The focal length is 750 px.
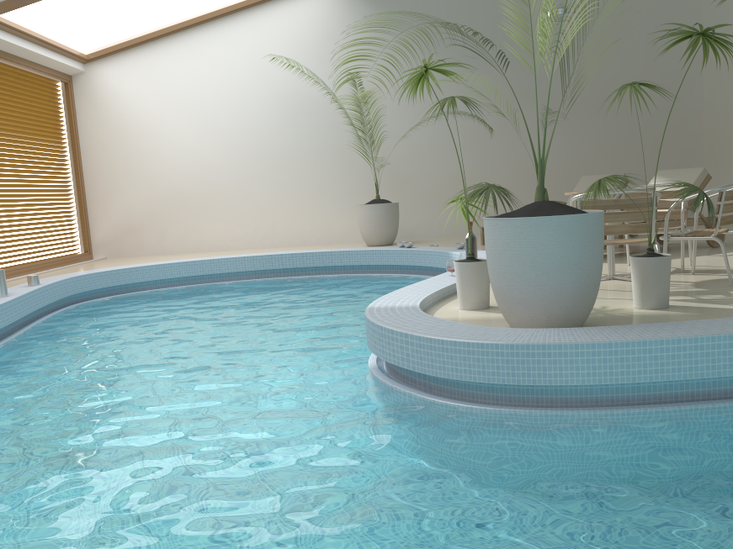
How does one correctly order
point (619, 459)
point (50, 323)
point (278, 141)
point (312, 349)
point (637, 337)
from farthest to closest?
point (278, 141) → point (50, 323) → point (312, 349) → point (637, 337) → point (619, 459)

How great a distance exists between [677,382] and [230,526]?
221 centimetres

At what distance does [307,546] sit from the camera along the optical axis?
91.1 inches

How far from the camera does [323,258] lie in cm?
1010

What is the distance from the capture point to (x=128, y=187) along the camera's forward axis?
12.5 m

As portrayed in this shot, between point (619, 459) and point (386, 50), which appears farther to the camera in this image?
point (386, 50)

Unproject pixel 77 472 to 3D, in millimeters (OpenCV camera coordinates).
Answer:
(-1213, 829, 3140)

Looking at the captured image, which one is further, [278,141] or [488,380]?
[278,141]

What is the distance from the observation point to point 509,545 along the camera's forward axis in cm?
223

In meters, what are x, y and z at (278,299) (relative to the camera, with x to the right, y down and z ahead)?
(-0.95, 0.27, 8.06)

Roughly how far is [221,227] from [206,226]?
25 centimetres

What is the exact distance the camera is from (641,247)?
8.49 meters

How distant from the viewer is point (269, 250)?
1214cm

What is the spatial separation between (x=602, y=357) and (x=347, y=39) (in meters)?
9.78

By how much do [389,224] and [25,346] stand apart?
20.1 feet

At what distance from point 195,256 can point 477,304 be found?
758 centimetres

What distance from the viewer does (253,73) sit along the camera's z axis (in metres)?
12.3

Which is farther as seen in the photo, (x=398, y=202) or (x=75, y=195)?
(x=75, y=195)

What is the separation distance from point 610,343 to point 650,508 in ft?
3.63

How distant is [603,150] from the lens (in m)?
12.2

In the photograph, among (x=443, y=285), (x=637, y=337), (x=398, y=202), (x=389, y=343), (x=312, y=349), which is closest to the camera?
(x=637, y=337)

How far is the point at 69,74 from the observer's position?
12232 millimetres

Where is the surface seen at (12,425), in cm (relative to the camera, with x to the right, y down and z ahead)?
(-184, 79, 390)
